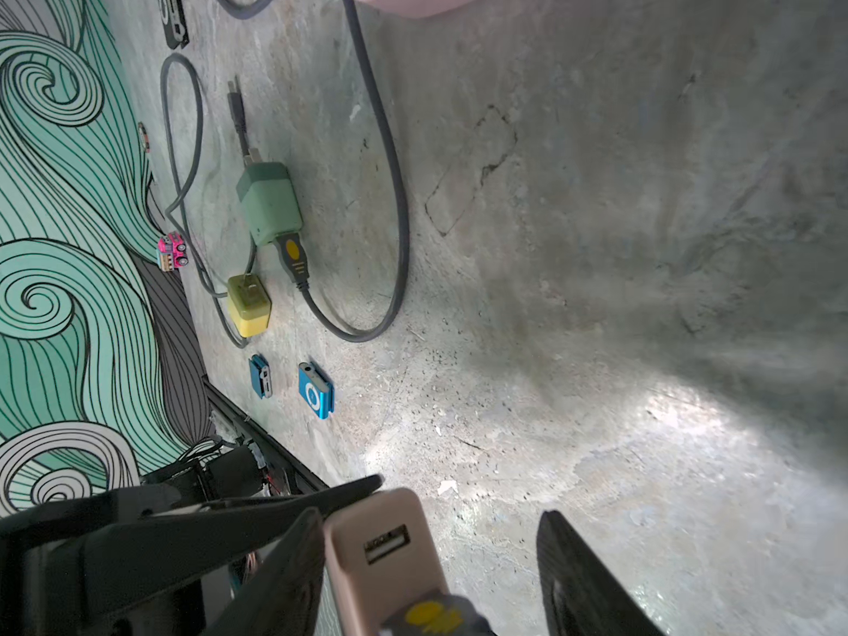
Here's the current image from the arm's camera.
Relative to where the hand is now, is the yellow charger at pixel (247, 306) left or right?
left
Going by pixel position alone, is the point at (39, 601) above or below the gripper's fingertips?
below
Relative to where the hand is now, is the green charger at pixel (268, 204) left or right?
left
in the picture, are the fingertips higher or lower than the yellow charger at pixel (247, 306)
lower
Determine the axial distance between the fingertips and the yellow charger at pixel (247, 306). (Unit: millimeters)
251 mm
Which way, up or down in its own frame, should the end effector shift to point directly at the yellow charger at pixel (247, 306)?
down
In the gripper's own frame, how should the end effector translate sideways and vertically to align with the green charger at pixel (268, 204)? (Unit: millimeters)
110 mm left, then 43 mm up
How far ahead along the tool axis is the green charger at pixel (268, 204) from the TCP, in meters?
0.196 m
